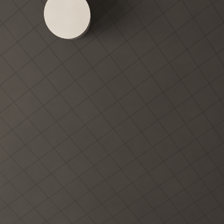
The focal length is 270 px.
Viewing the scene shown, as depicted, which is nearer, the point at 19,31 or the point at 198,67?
the point at 19,31

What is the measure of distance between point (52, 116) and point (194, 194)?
0.657 ft

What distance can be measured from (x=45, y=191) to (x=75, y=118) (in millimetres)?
101

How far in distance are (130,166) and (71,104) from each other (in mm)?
104

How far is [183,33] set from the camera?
0.297 meters

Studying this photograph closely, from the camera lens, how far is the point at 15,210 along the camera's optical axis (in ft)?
1.105

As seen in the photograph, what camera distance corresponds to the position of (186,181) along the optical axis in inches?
13.42

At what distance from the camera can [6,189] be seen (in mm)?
329

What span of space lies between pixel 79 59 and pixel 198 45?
0.430 feet

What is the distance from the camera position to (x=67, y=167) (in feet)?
1.073

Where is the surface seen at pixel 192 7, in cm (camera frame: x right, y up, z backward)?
(8.4, 11.0, -29.1)

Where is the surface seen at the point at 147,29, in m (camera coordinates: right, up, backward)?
(0.038, 0.088, -0.294)

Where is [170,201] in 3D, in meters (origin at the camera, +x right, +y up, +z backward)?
(0.074, -0.112, -0.347)

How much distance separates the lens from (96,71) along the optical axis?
301mm

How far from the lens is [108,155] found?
0.326 meters

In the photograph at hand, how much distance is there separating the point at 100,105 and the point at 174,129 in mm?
91

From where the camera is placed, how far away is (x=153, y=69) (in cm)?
30.5

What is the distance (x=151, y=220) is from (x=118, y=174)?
0.254ft

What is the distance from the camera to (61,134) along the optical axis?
317mm
